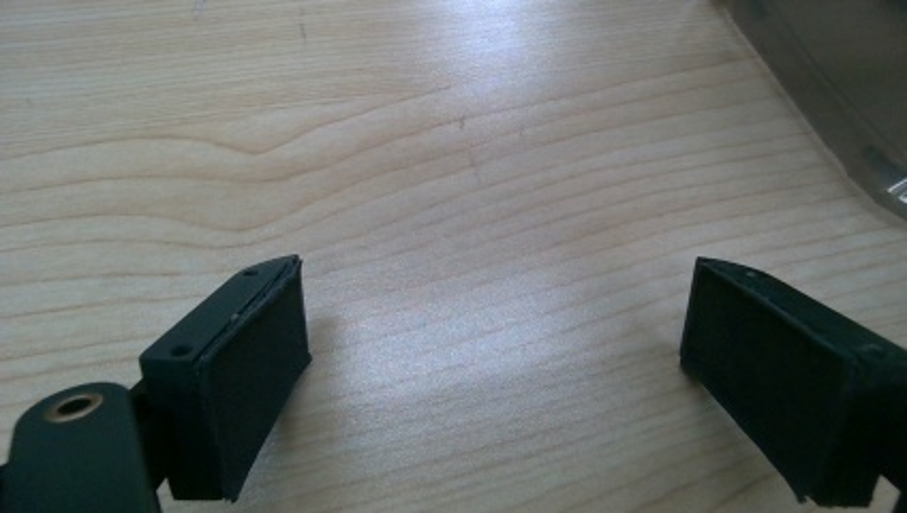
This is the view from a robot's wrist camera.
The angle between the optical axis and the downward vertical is 28°.
